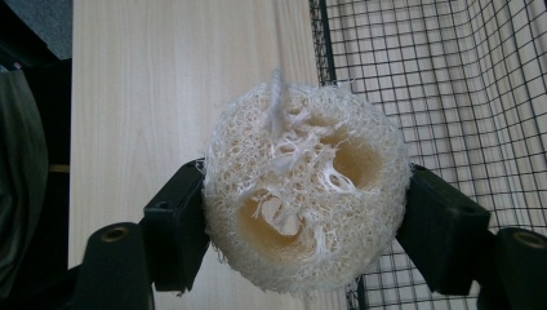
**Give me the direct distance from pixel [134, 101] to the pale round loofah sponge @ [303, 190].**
~25.8 centimeters.

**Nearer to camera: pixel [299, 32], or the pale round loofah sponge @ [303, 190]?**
The pale round loofah sponge @ [303, 190].

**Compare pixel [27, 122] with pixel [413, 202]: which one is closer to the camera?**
Pixel [413, 202].

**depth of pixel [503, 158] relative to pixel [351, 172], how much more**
~17.0 centimeters.

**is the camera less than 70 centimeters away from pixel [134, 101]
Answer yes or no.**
Yes.

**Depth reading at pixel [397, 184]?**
~6.8 centimeters.

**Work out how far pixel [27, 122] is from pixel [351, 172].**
~44.6 centimeters.

